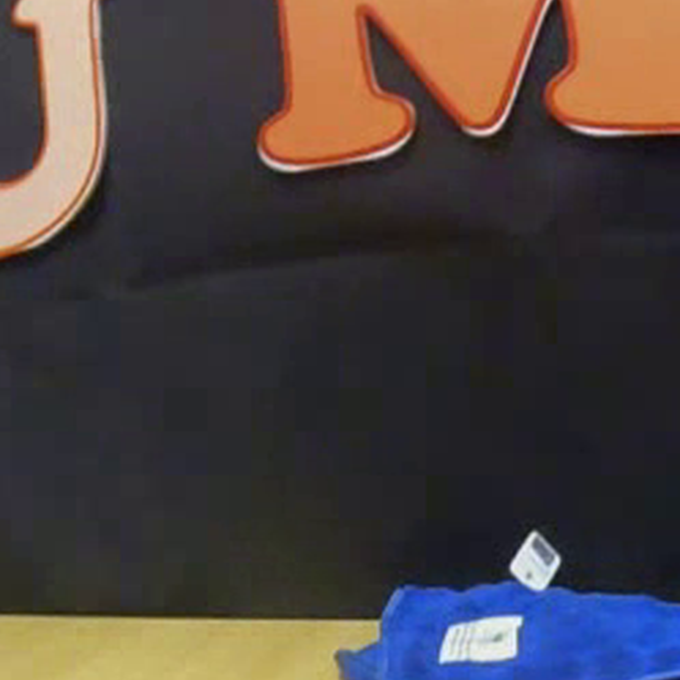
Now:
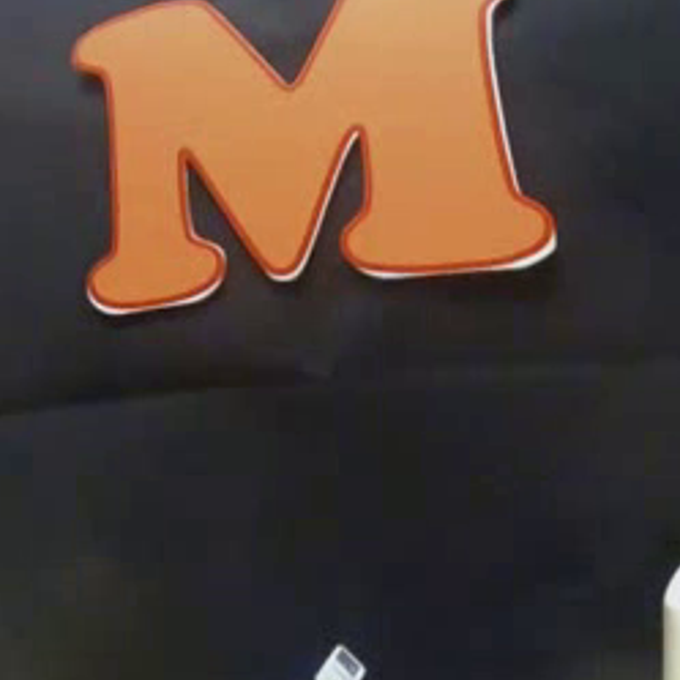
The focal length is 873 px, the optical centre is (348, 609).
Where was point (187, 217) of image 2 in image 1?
[369, 71]
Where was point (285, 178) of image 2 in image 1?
[479, 32]
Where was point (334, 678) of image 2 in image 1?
[529, 568]
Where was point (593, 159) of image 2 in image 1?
out of view
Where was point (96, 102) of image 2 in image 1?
out of view
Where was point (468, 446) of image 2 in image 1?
out of view
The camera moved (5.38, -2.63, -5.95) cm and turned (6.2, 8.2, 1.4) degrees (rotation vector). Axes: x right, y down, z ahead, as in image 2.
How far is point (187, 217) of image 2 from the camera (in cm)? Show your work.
In image 1: (369, 71)
Lens distortion: too large to triangulate
Depth by eye ≈ 60.3 cm
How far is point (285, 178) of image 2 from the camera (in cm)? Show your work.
In image 1: (479, 32)
Lens distortion: too large to triangulate
Depth by eye ≈ 57.4 cm
